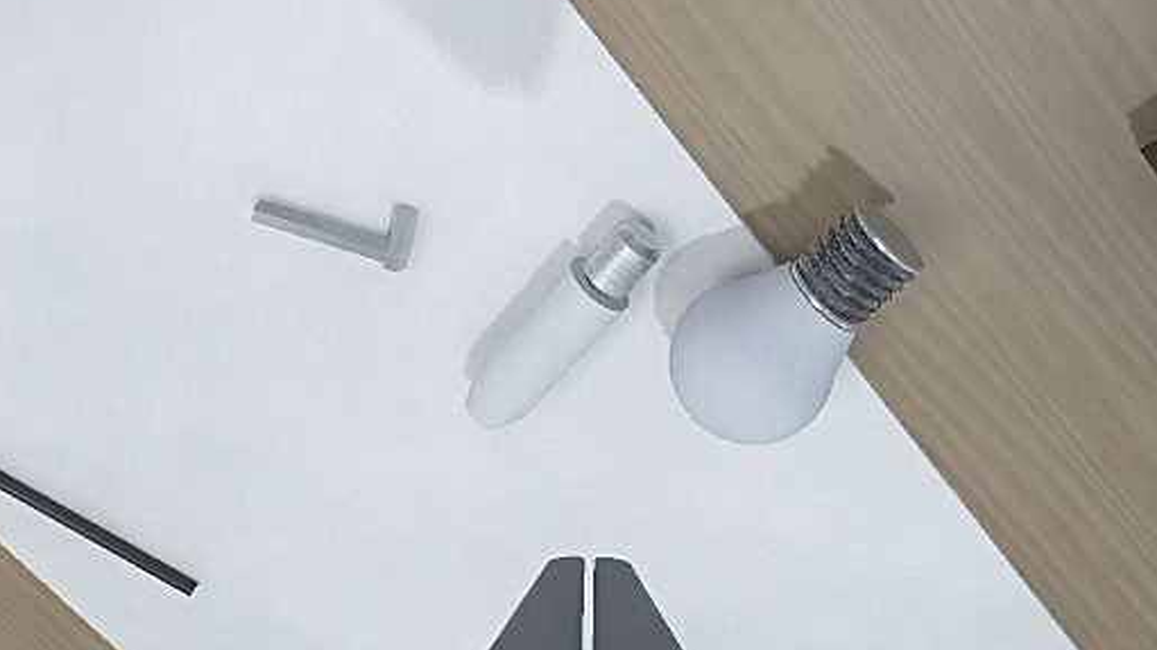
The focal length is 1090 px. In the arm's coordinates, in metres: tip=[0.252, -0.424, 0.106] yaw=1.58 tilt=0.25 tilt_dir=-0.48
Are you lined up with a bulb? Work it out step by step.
Bulb: pixel (786, 331)
Spot straight below the gripper: (655, 208)
Gap right in the picture ≈ 0.025 m
Gap up in the picture ≈ -0.009 m
Picture right, in the arm's axes = (cos(yaw), sin(yaw)) = (cos(1.58), sin(1.58)) = (-0.009, 1.000)
Picture up, in the arm's axes = (-sin(yaw), cos(yaw)) = (-1.000, -0.009)
Move = gap right × picture right + gap up × picture up = 0.025 × (-0.009, 1.000) + (-0.009) × (-1.000, -0.009) = (0.009, 0.025) m
New position = tip + move = (0.252, -0.424) + (0.009, 0.025) = (0.261, -0.399) m
Length of the move = √(0.009² + 0.025²) = 0.027 m
Lined up (within 0.02 m)? 0.027 ≥ 0.02, so no
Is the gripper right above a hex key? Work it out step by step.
Hex key: pixel (347, 236)
Spot straight below the gripper: (655, 208)
Gap right in the picture ≈ -0.063 m
Gap up in the picture ≈ -0.009 m
Picture right, in the arm's axes = (cos(yaw), sin(yaw)) = (cos(1.58), sin(1.58)) = (-0.009, 1.000)
Picture up, in the arm's axes = (-sin(yaw), cos(yaw)) = (-1.000, -0.009)
Move = gap right × picture right + gap up × picture up = -0.063 × (-0.009, 1.000) + (-0.009) × (-1.000, -0.009) = (0.010, -0.063) m
New position = tip + move = (0.252, -0.424) + (0.010, -0.063) = (0.262, -0.487) m
Length of the move = √(0.010² + (-0.063)²) = 0.064 m
Lined up (within 0.02 m)? 0.064 ≥ 0.02, so no
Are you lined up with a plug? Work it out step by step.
Plug: pixel (560, 327)
Spot straight below the gripper: (655, 208)
Gap right in the picture ≈ -0.017 m
Gap up in the picture ≈ -0.020 m
Picture right, in the arm's axes = (cos(yaw), sin(yaw)) = (cos(1.58), sin(1.58)) = (-0.009, 1.000)
Picture up, in the arm's axes = (-sin(yaw), cos(yaw)) = (-1.000, -0.009)
Move = gap right × picture right + gap up × picture up = -0.017 × (-0.009, 1.000) + (-0.020) × (-1.000, -0.009) = (0.020, -0.017) m
New position = tip + move = (0.252, -0.424) + (0.020, -0.017) = (0.272, -0.441) m
Length of the move = √(0.020² + (-0.017)²) = 0.026 m
Lined up (within 0.02 m)? 0.026 ≥ 0.02, so no
